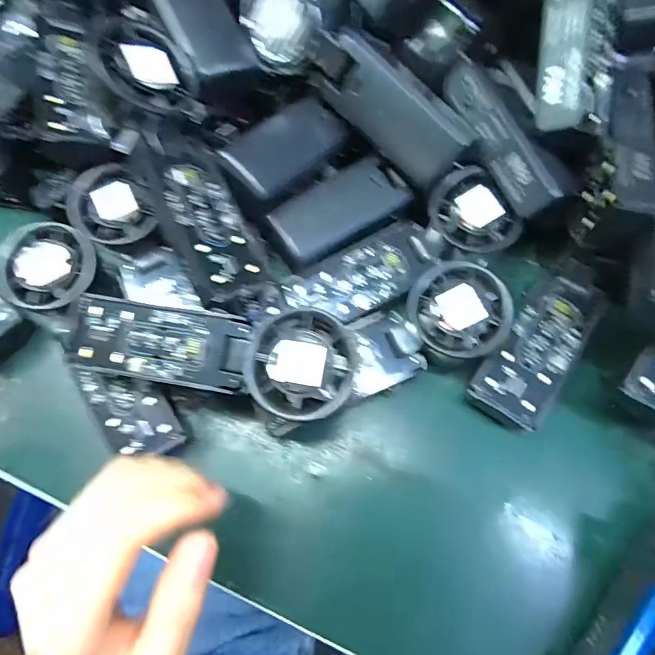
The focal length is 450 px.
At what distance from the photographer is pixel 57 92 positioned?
0.943ft

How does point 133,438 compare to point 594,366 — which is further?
point 594,366

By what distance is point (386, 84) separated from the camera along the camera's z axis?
27.7cm

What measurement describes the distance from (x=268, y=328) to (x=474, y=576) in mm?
260

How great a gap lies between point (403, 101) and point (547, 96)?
0.081 meters

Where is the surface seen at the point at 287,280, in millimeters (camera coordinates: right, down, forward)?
(-28, -32, 312)

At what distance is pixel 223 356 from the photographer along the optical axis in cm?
25.5

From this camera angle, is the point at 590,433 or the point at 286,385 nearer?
the point at 286,385

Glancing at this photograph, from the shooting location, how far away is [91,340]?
0.864 feet

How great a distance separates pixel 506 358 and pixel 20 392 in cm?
33.5

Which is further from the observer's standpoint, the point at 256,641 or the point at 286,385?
the point at 256,641

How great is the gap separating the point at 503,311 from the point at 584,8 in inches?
6.62

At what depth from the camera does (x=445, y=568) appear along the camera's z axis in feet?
1.148

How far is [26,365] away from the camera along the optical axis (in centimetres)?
32.1

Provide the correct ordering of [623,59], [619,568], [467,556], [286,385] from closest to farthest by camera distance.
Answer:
1. [286,385]
2. [619,568]
3. [623,59]
4. [467,556]

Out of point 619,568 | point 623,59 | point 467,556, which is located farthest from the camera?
point 467,556

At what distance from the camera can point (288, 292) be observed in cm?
30.8

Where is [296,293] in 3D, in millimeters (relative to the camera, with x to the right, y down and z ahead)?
(-21, -24, 309)

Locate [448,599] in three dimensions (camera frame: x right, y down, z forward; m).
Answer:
(0.093, 0.208, 0.342)

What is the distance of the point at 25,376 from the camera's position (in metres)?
0.321

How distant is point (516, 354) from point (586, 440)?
9.4 centimetres

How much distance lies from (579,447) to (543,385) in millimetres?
79

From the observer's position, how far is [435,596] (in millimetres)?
346
